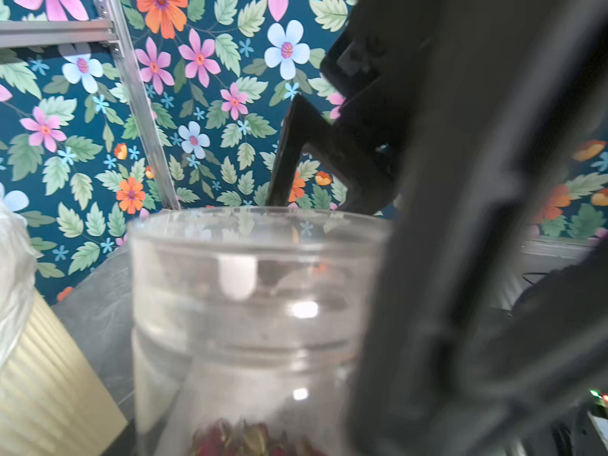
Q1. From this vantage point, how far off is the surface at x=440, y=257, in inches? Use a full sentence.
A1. Looking through the camera, the surface at x=440, y=257 is about 1.6 in away.

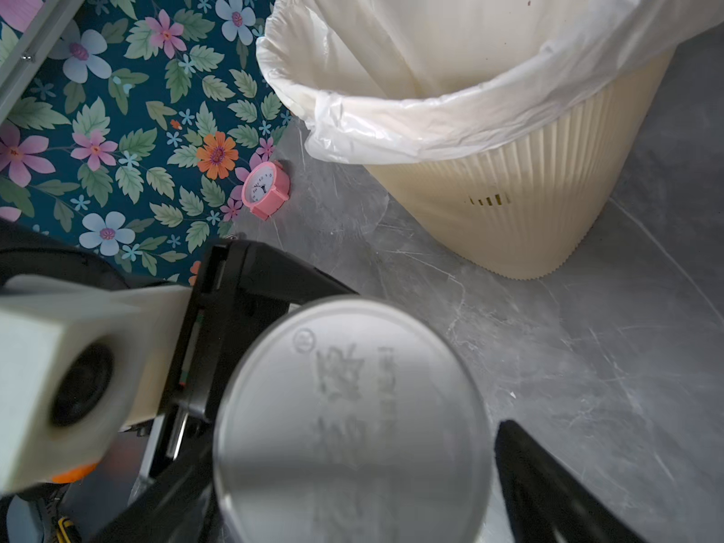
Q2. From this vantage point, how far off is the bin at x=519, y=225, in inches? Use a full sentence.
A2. Looking through the camera, the bin at x=519, y=225 is about 9.0 in away.

